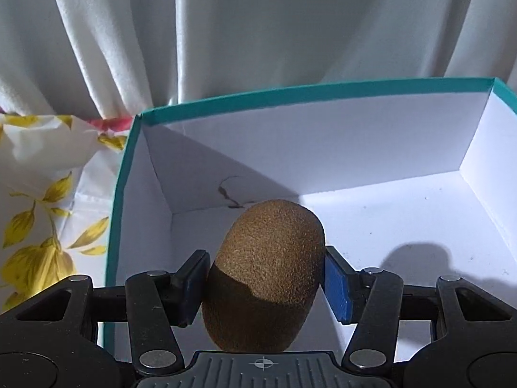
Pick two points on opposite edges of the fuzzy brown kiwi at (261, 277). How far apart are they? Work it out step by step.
True size ≈ 4.0 cm
Edges: (215, 258), (314, 299)
Size in pixels = √((314 - 215)² + (299 - 258)²) = 107 px
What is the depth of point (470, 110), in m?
0.262
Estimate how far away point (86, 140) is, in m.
0.327
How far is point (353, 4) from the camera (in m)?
0.345
